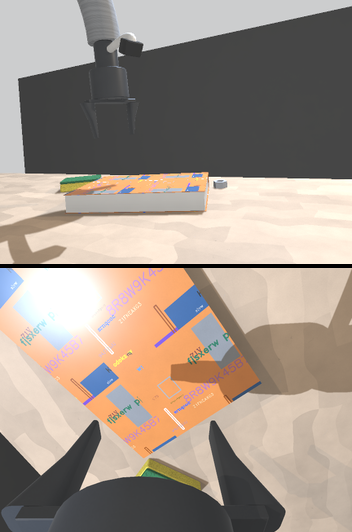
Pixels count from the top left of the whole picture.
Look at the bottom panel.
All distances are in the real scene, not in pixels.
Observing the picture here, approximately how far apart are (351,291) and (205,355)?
6.14 inches

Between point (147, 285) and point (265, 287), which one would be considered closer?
point (147, 285)

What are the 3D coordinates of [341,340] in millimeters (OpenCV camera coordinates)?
(179, -64, 254)

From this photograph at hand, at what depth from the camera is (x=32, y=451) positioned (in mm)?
330

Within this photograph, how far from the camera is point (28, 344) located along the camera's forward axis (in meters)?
0.226

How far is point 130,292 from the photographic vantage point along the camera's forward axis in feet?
0.668

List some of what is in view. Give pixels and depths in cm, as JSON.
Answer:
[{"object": "book", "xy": [127, 346], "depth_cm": 22.6}]

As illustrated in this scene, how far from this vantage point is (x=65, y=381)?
0.799ft

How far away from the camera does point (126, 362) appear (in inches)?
9.17

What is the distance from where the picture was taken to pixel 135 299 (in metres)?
0.206

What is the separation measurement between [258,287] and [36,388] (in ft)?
0.893

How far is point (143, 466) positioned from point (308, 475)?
0.241 metres

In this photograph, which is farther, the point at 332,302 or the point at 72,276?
the point at 332,302

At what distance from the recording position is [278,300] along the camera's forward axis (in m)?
0.235

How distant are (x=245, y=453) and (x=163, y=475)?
11.8cm

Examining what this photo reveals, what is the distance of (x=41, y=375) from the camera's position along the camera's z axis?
0.902 ft

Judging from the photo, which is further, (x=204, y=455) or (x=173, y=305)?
(x=204, y=455)

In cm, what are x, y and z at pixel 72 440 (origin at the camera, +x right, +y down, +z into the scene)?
(-14.1, 5.5, 32.0)
